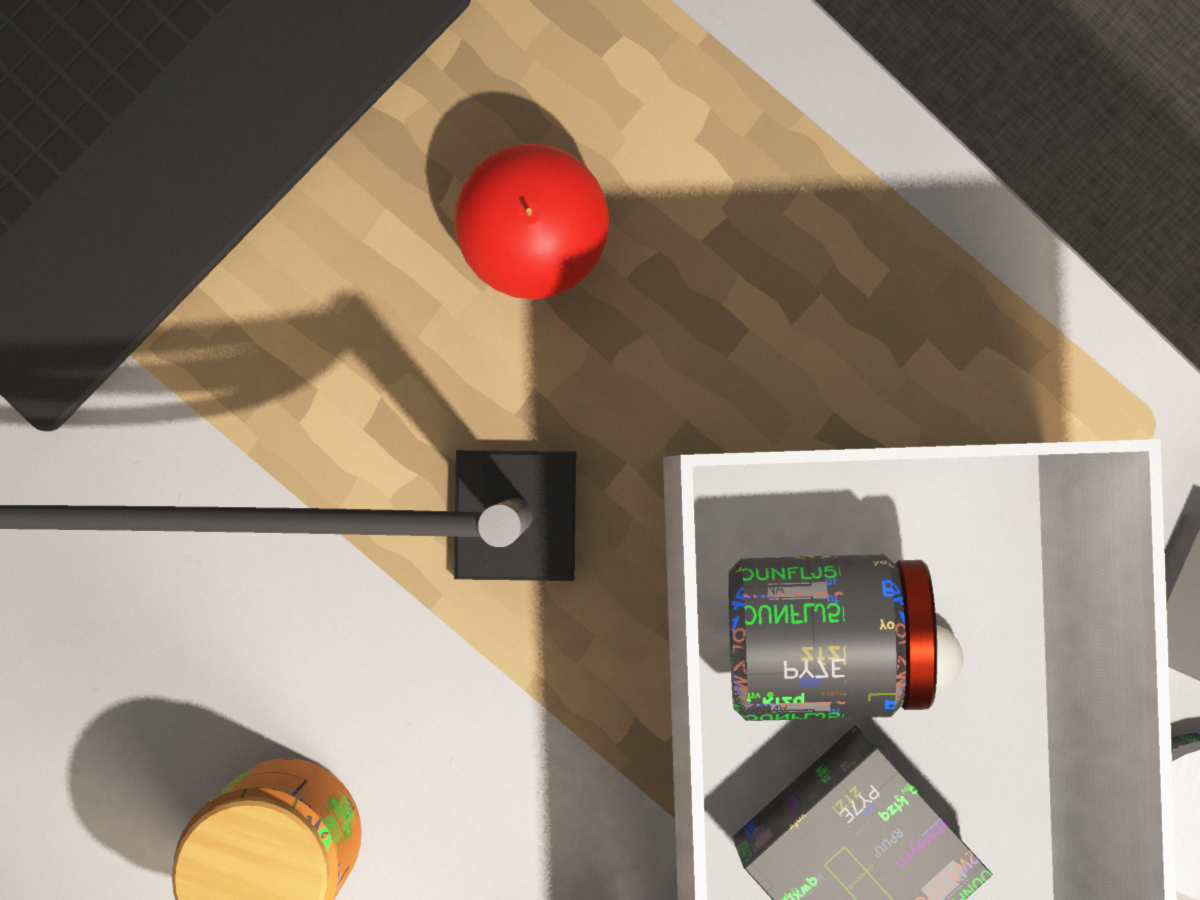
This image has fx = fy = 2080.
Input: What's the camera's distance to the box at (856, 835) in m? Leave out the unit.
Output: 1.00
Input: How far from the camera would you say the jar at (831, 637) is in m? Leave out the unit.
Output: 0.98
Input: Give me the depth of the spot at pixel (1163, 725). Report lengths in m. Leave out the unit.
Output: 0.87
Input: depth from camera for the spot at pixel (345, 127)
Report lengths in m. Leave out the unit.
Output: 1.08
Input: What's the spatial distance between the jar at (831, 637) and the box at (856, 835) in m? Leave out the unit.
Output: 0.10
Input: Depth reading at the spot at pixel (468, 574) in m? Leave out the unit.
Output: 1.07
